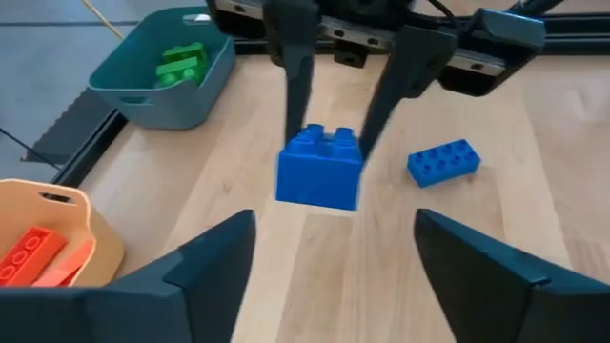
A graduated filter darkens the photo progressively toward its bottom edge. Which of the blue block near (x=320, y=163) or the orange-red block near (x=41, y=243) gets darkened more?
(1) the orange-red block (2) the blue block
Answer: 1
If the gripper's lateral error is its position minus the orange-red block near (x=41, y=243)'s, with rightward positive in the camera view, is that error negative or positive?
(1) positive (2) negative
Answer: 1
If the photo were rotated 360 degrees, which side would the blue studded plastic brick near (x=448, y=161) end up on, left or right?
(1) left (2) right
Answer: 2
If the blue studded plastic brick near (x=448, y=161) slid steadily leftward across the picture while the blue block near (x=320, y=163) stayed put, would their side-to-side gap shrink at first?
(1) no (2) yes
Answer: 2
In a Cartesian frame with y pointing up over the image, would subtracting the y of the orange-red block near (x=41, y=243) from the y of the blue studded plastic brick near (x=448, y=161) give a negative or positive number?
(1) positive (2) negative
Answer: 1
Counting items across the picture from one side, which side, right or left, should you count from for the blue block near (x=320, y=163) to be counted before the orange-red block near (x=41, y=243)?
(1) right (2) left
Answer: 1
